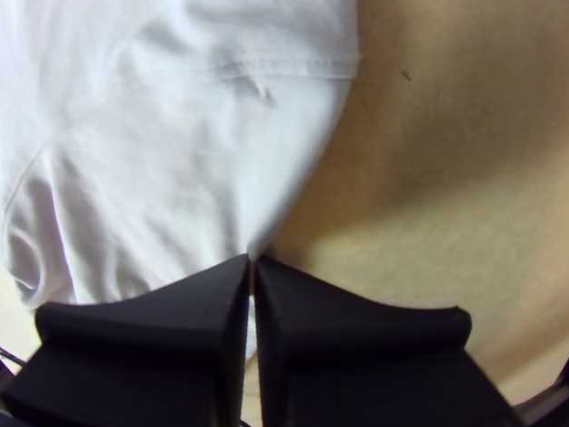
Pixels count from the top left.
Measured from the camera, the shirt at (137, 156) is 10.2 centimetres away.
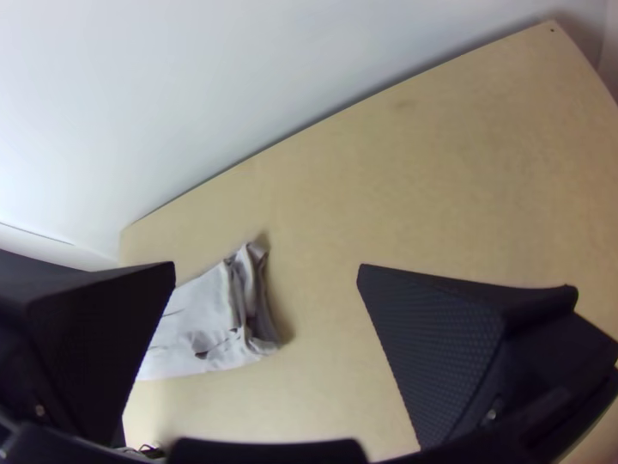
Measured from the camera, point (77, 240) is 92.7 centimetres away.
